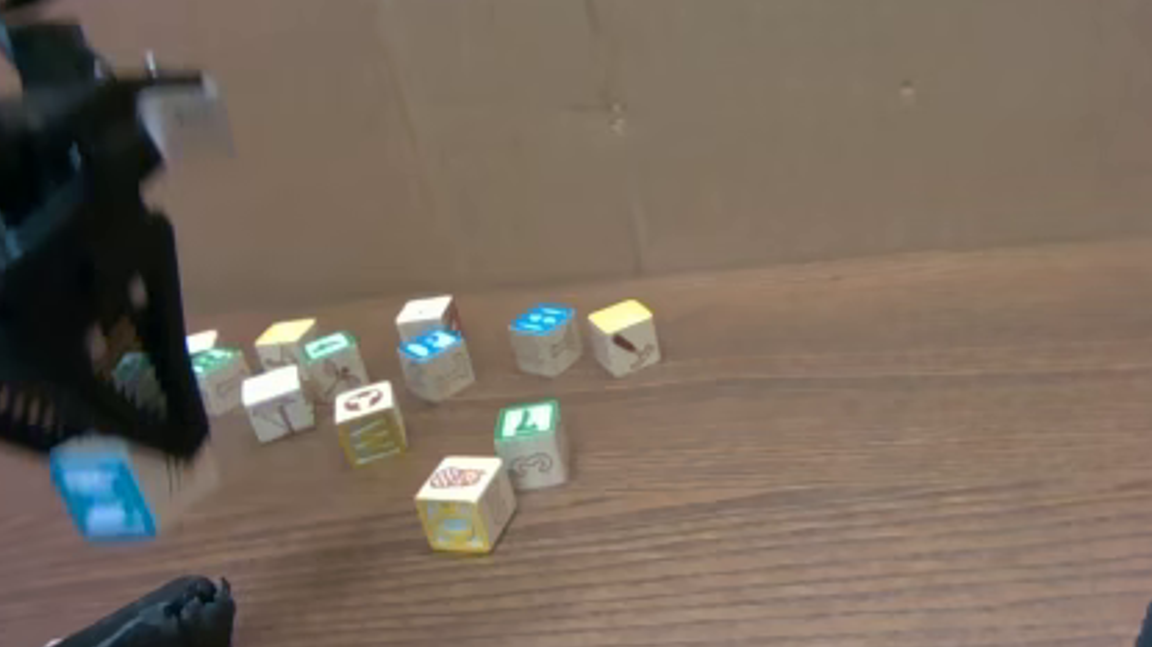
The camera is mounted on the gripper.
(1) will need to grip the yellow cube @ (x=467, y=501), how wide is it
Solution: 1.7 in
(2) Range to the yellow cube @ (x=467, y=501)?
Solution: 15.3 in
